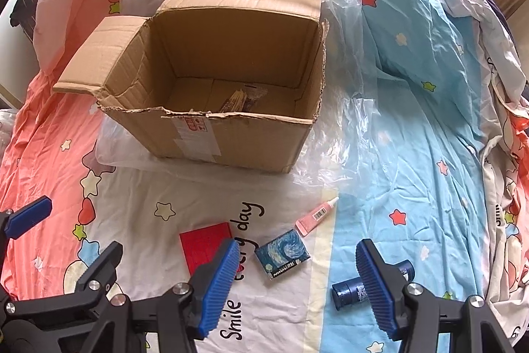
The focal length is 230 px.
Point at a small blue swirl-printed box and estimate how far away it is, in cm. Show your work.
Pixel: (283, 254)
Endpoints: (261, 265), (303, 242)
Size in the image = sqrt((303 - 261)^2 + (265 - 242)^2) = 48 px
Physical size ≈ 6.3 cm
Depth = focal length * physical size / size in the image = 230 * 6.3 / 48 = 30.2 cm
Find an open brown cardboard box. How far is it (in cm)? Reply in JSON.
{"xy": [229, 139], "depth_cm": 22.6}
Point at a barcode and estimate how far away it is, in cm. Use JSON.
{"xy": [316, 216], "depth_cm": 32.3}
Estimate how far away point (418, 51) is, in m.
0.317
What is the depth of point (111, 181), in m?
0.287
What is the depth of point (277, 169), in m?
0.316
